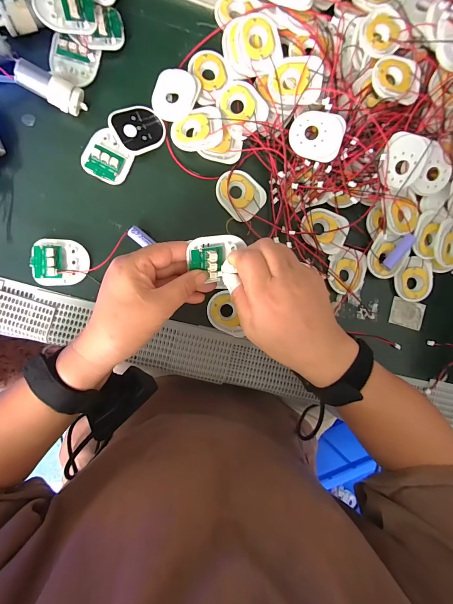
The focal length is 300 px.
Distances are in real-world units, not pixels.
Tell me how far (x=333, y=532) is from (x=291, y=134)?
376mm

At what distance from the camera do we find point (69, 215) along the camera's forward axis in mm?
333

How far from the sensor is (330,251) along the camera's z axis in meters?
0.370

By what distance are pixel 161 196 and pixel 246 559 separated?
0.342m

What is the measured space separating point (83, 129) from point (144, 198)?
0.326ft

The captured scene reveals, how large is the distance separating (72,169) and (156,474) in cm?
31.8

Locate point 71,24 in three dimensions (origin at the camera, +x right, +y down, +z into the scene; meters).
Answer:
(-0.159, -0.286, 0.311)

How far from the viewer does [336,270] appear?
1.224ft

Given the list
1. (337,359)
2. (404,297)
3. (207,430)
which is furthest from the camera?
(404,297)

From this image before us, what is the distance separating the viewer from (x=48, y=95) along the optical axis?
0.306 m

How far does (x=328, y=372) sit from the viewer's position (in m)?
0.252

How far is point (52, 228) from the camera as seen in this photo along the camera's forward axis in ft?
1.081

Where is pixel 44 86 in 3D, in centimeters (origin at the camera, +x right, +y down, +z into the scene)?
(-18.0, -21.4, 30.0)

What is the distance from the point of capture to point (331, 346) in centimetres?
25.3

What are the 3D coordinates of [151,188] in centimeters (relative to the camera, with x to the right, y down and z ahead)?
(-8.6, -13.1, 35.0)

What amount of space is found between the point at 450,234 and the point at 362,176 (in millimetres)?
130

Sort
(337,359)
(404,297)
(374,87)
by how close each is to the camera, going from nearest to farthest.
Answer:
1. (337,359)
2. (374,87)
3. (404,297)

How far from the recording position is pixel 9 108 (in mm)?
323

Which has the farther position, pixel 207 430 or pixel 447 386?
pixel 447 386

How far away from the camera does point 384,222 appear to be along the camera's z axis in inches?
14.36

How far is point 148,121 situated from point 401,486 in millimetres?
449

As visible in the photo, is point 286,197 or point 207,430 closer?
point 207,430
